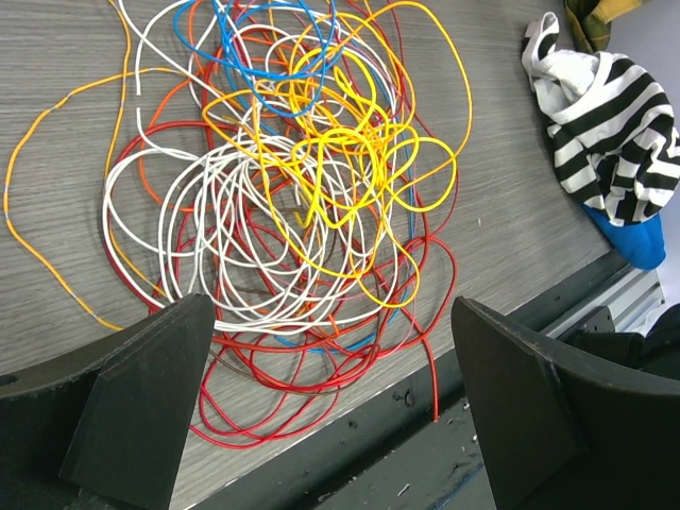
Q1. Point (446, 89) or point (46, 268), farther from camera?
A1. Point (446, 89)

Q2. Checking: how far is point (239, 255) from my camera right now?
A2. 258mm

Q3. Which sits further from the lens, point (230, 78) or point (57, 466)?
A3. Point (230, 78)

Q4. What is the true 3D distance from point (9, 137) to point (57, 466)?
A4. 199mm

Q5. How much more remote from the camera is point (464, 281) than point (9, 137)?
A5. 180mm

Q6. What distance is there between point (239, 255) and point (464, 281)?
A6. 216mm

